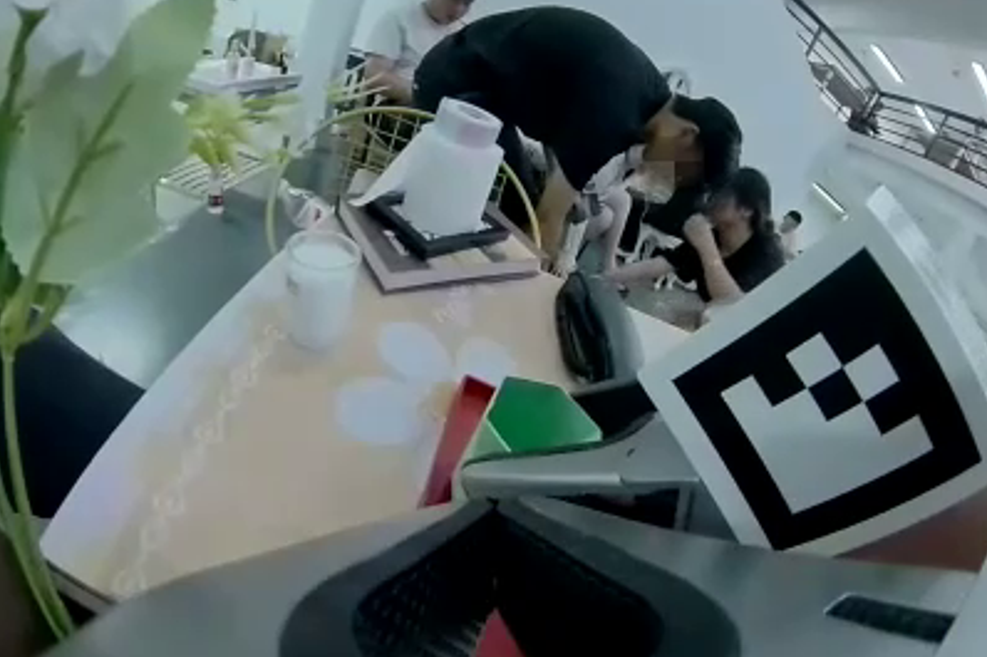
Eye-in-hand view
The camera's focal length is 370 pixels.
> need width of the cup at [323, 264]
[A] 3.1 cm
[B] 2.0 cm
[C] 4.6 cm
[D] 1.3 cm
C
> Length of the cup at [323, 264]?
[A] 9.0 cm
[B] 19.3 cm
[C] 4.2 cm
A
